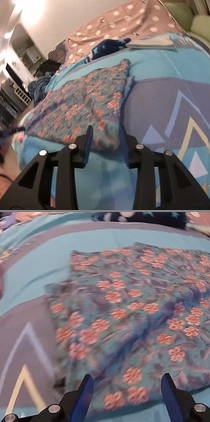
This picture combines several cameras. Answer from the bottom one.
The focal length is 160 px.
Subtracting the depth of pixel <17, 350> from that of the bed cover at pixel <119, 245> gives 0.141 m.
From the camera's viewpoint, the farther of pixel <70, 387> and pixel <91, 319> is pixel <91, 319>.
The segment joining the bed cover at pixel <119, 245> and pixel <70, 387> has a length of 0.302 m.
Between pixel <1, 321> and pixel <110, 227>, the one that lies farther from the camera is pixel <110, 227>.
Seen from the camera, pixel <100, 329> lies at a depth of 0.187 m.
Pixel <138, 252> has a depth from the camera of 0.314 m.
